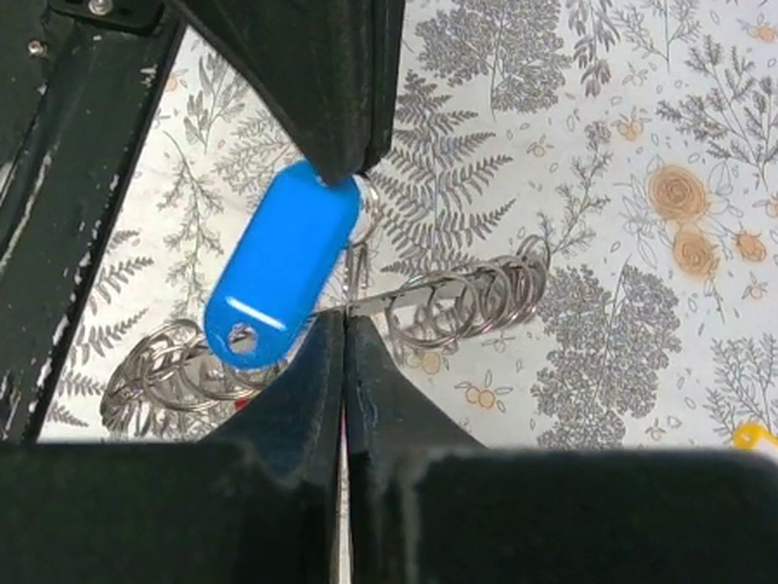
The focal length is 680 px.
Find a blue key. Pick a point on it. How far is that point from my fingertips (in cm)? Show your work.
Where the fingertips would meet: at (346, 333), depth ≈ 14.9 cm
Blue key: at (260, 305), depth ≈ 14.0 cm
Ahead = object depth − fingertip depth = 14.0 − 14.9 = -0.9 cm
Right of the fingertips ≈ -1.8 cm
Down from the fingertips ≈ -0.7 cm
Distance = √(ahead² + right² + down²) = √((-0.9)² + (-1.8)² + (-0.7)²) = 2.1 cm
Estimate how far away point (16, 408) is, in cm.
35.7
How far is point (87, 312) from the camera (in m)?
0.377
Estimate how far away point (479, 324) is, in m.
0.390
